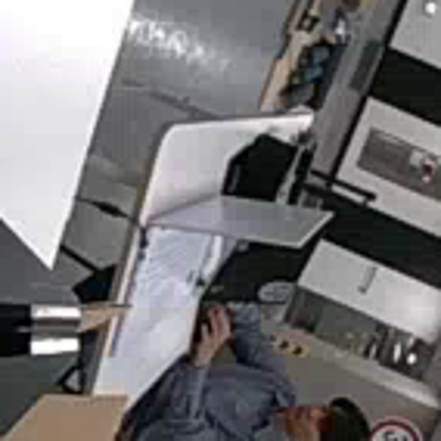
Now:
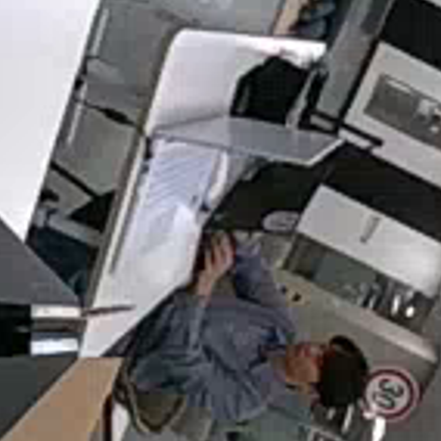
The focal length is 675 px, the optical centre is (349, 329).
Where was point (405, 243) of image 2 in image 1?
[403, 291]
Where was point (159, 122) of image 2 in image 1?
[153, 211]
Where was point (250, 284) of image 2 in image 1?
[249, 348]
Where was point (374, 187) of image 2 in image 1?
[370, 238]
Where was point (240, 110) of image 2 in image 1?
[231, 189]
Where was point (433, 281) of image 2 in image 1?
[433, 327]
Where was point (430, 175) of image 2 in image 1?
[424, 224]
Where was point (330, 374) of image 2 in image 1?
[331, 436]
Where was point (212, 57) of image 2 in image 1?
[203, 143]
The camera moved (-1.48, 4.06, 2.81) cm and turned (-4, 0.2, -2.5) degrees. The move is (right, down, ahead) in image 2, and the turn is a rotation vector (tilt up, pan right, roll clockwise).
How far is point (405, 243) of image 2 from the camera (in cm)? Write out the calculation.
Same point in image 1: (403, 291)
Lens distortion: small
With the camera's turn undone = (403, 291) rotated by (4, -0.2, 2.5) degrees = (404, 246)
Disparity in y = 246 − 243 = 3 px, too small to triangulate
Estimated depth ≈ 940.1 cm
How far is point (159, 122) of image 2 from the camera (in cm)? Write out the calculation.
Same point in image 1: (153, 211)
Lens distortion: small
With the camera's turn undone = (153, 211) rotated by (4, -0.2, 2.5) degrees = (154, 153)
Disparity in y = 153 − 122 = 31 px
Pixels from centre = 153 − 329 = -176 px
Depth = (focal length × move down − pixels from centre × move ahead) ÷ disparity = (675 × 4.06 − (-176) × 2.81) ÷ 31 = (2740.5 − (-494.56)) ÷ 31 = 3235.06 ÷ 31 = 104.4 cm
